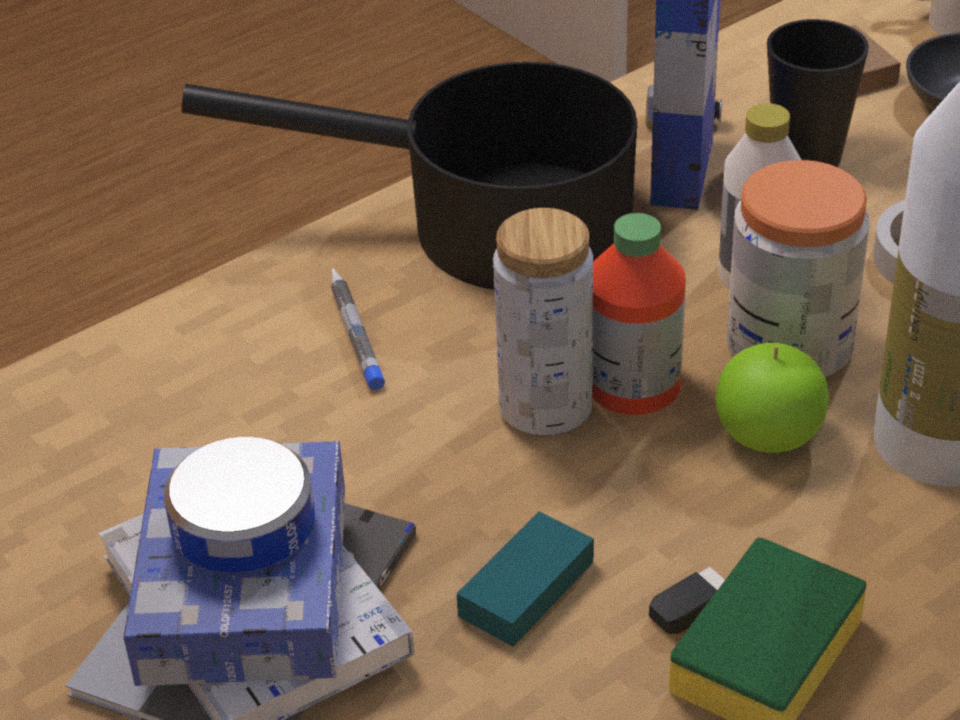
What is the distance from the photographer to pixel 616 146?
143.6cm

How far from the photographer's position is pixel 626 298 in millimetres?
1212

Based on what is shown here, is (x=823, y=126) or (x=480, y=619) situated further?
(x=823, y=126)

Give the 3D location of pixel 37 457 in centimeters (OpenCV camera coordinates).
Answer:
(-29.8, 6.6, 126.0)

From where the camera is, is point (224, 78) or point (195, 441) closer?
point (195, 441)

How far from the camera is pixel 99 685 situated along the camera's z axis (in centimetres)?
109.4

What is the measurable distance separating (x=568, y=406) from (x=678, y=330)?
8.9 centimetres

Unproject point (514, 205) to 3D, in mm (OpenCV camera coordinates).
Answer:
(24, -110, 1325)

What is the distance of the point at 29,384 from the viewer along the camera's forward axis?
1318mm

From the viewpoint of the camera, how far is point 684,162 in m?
1.423

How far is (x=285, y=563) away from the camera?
1076 millimetres

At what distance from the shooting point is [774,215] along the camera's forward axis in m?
1.218

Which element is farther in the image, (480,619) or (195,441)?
(195,441)

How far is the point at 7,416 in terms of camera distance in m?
1.293

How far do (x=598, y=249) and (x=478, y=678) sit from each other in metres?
0.396

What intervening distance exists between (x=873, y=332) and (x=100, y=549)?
55.8 centimetres

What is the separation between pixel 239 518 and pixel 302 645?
0.262 ft
